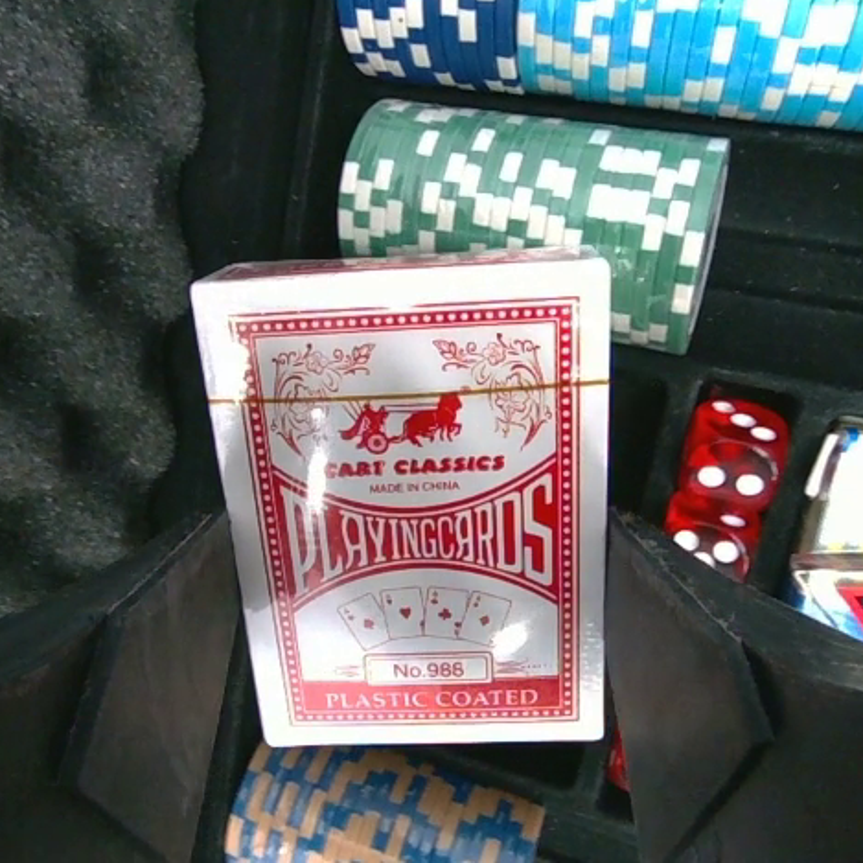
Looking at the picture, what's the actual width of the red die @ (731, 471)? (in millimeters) Somewhere near 17 mm.
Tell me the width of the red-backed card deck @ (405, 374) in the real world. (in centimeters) I'd put it at 6.3 cm.
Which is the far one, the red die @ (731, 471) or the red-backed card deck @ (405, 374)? The red die is more distant.
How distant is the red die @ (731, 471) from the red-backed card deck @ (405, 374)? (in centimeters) I'd say 7.1 cm.
